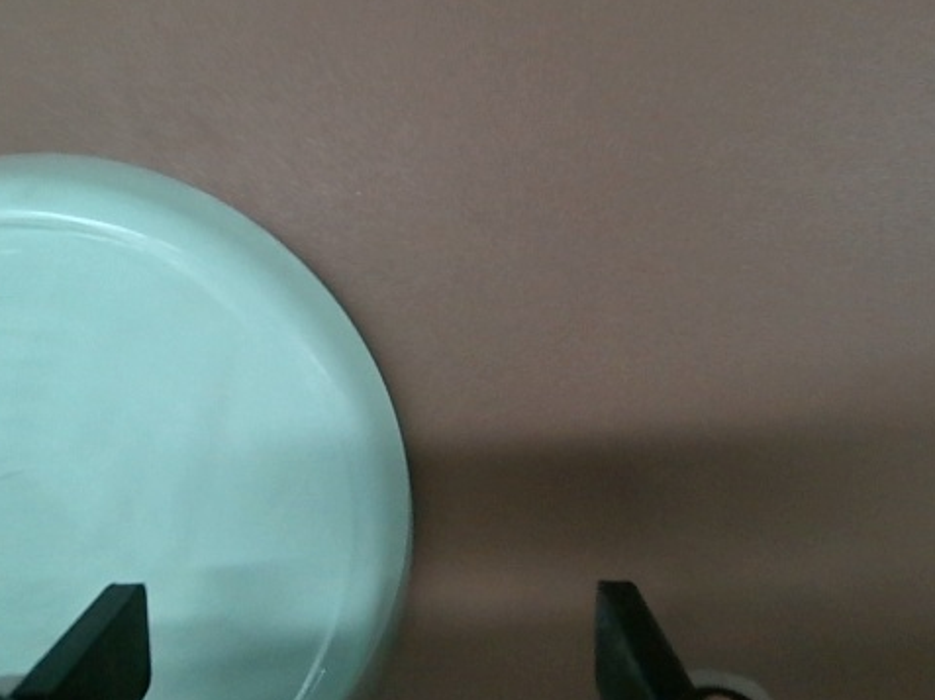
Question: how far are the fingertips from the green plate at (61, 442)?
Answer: 9.3 centimetres.

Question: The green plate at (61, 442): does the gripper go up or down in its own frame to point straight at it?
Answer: Up.

